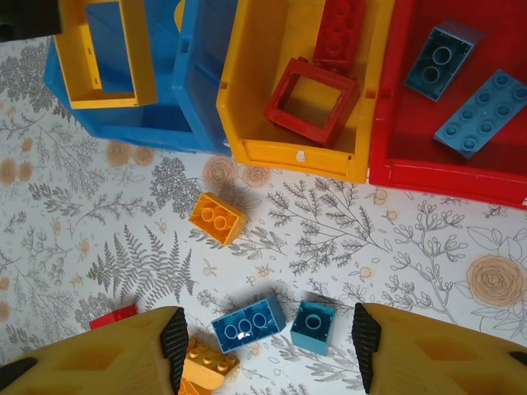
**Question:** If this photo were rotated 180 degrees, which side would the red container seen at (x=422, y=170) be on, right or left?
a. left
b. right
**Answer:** a.

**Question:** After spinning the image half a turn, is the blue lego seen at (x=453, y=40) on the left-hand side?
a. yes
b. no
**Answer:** a.

